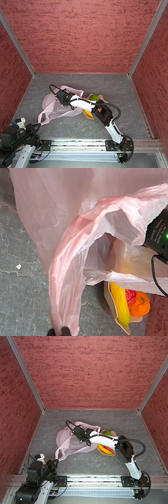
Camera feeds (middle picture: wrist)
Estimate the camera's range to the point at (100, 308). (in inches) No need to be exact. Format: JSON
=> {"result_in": 21}
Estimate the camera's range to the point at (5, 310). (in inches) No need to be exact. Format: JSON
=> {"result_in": 11}
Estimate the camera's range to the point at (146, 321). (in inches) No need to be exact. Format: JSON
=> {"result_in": 37}
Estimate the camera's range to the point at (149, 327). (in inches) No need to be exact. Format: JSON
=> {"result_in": 36}
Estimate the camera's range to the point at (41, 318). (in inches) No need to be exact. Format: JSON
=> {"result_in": 13}
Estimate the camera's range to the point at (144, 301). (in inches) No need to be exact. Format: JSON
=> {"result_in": 21}
